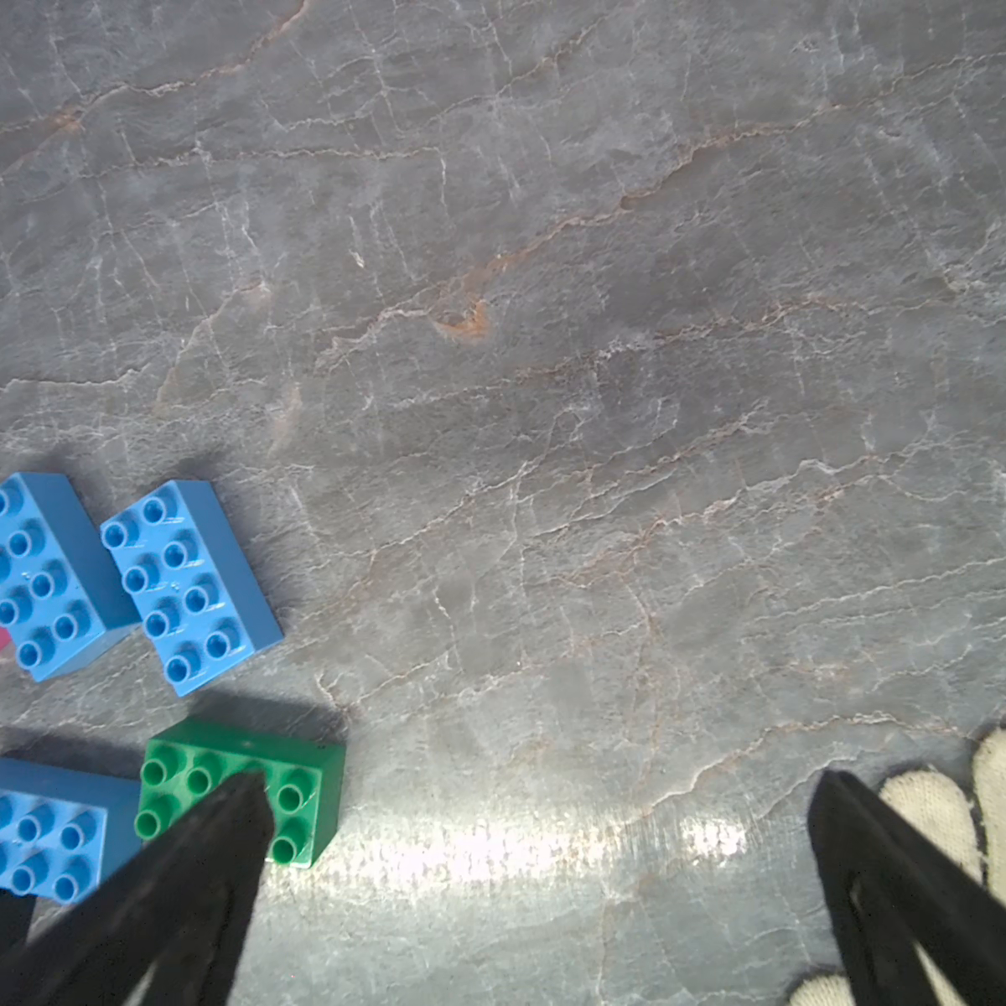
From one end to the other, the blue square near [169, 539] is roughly 2.5 inches.
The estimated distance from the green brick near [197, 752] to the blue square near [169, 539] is 2.7 inches.
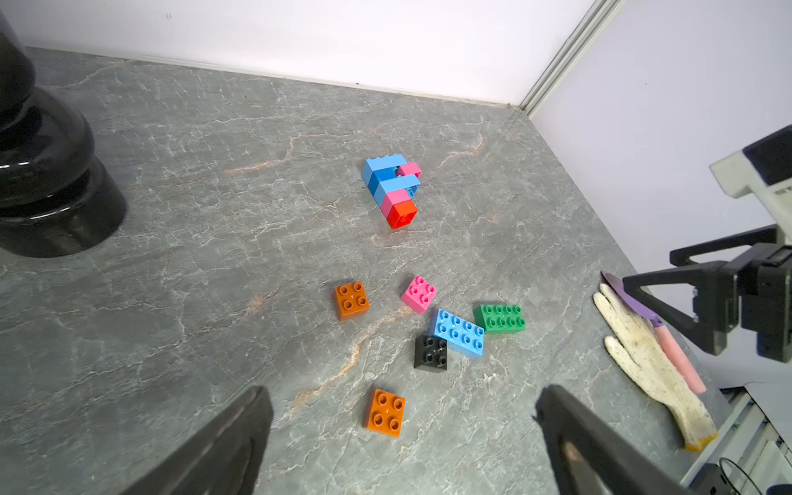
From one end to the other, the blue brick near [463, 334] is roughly 2.7 inches.
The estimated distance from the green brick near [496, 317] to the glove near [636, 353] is 10.8 inches.
